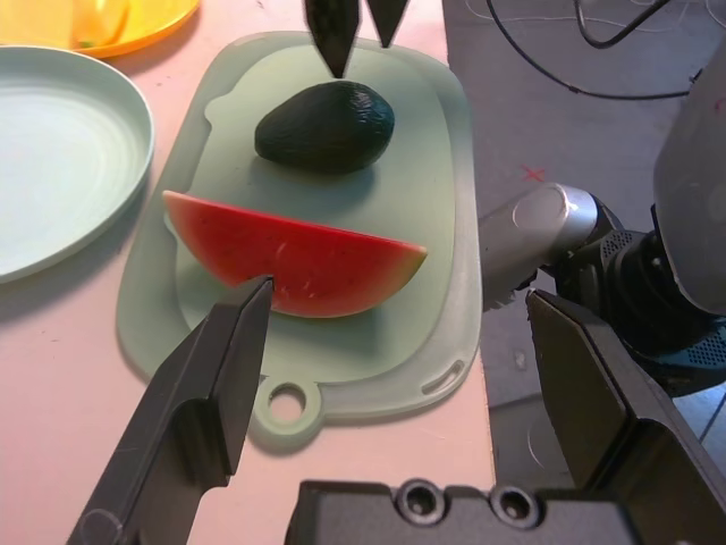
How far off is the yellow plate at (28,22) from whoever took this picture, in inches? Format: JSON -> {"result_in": 14.0}
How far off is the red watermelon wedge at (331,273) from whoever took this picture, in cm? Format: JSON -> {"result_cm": 19.9}
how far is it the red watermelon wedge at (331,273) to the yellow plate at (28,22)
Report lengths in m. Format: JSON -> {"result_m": 0.356}
